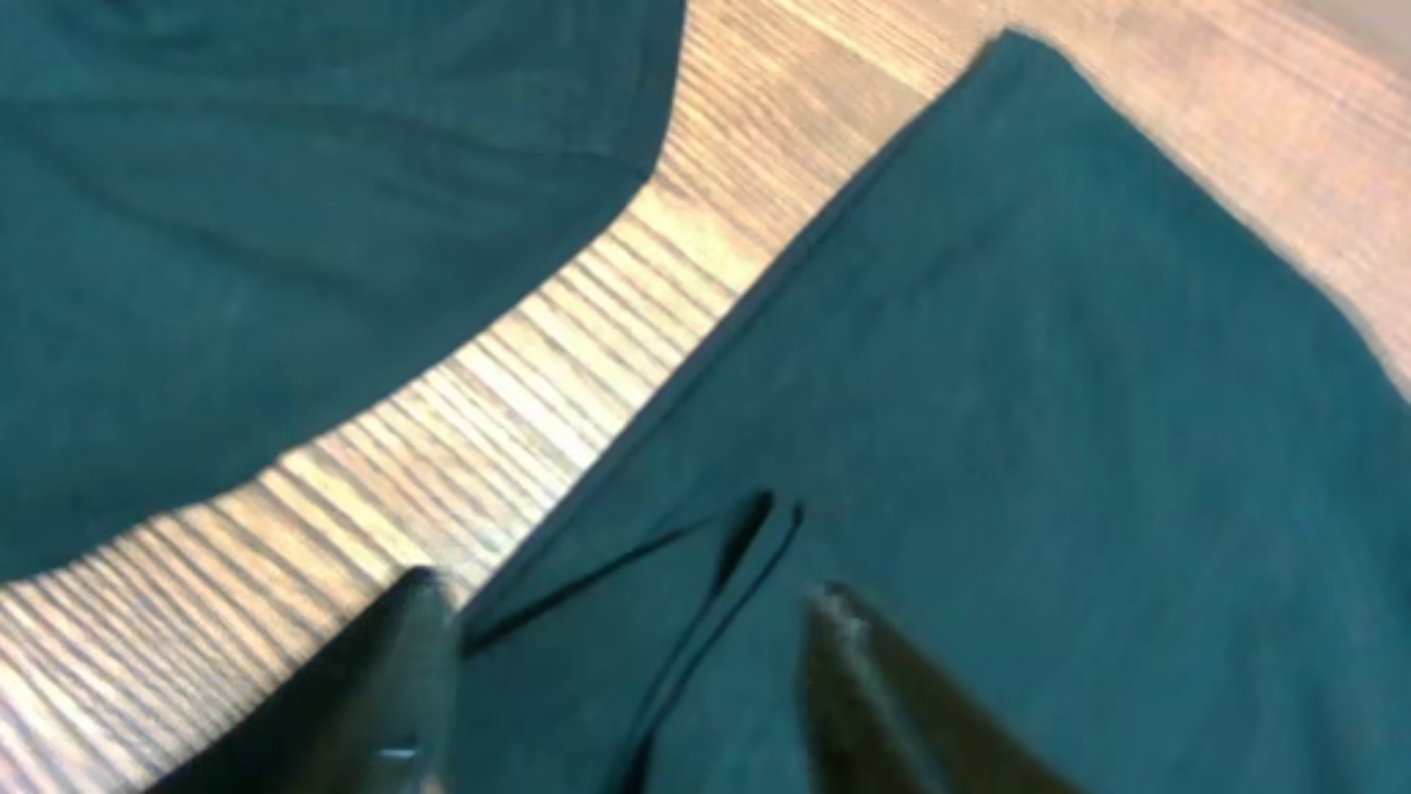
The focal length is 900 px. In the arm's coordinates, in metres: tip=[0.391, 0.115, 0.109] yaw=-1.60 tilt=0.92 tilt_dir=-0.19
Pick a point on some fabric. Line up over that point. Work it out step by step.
Fabric: pixel (212, 64)
Going straight down, the gripper lands at: (523, 672)
Error right in the image ≈ -0.087 m
Error up in the image ≈ 0.138 m
Image right, in the arm's axes = (cos(yaw), sin(yaw)) = (cos(-1.60), sin(-1.60)) = (-0.029, -1.000)
Image up, in the arm's axes = (-sin(yaw), cos(yaw)) = (1.000, -0.029)
Move = error right × image right + error up × image up = -0.087 × (-0.029, -1.000) + 0.138 × (1.000, -0.029) = (0.141, 0.083) m
Target = tip + move = (0.391, 0.115) + (0.141, 0.083) = (0.532, 0.198) m
Distance to move = √(0.141² + 0.083²) = 0.164 m
Lined up before the move (within 0.02 m)? 0.164 ≥ 0.02, so no
